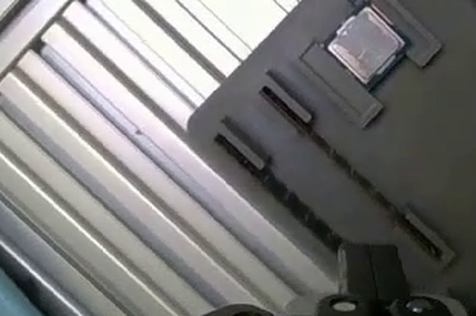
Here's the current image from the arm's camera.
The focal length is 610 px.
What does the processor chip at <366, 45> measure across? Give it in m. 0.036 metres
For this image, determine the depth of the processor chip at <366, 45>. Give it in m. 0.334 metres
